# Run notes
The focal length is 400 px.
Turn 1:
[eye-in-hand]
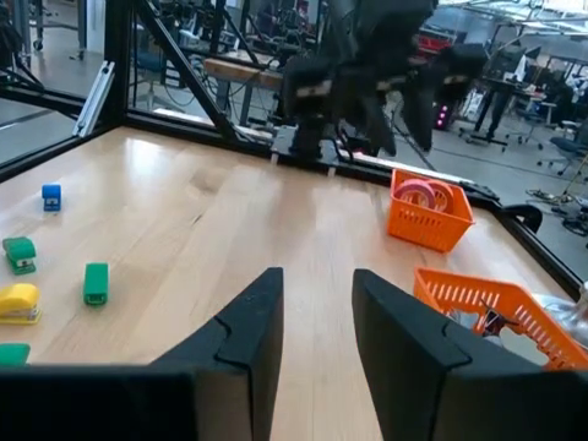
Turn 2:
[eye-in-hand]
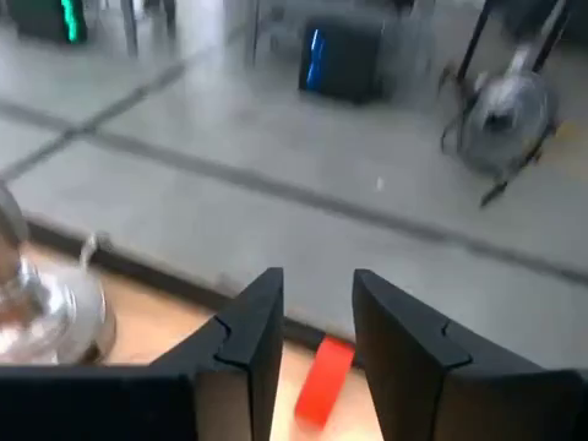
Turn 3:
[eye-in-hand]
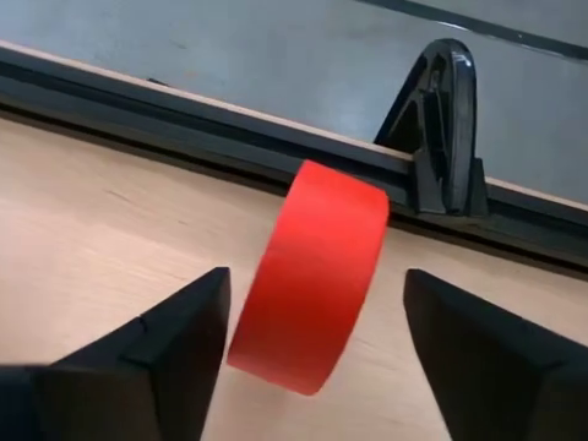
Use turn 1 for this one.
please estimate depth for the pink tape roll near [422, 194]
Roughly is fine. 0.59 meters
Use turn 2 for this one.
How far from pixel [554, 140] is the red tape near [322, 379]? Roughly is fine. 2.88 meters
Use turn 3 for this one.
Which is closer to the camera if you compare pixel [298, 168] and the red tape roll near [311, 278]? the red tape roll near [311, 278]
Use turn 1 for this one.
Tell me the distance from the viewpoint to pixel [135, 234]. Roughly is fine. 0.41 meters
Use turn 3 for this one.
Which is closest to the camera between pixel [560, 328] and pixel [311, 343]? pixel [311, 343]
